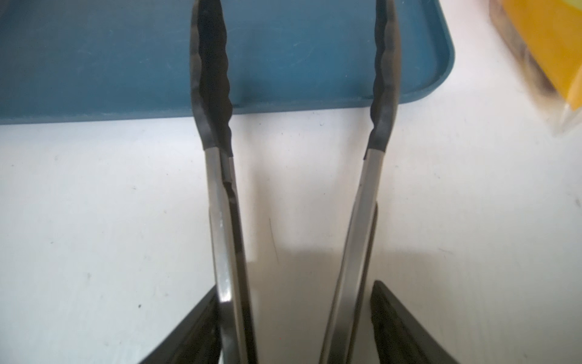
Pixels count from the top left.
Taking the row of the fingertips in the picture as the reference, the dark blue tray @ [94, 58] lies above it.
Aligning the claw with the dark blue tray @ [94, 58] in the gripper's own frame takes 16.2 cm left and 9.5 cm up.
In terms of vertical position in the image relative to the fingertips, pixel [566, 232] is further up.
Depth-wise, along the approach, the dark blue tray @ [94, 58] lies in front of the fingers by 12.0 cm.
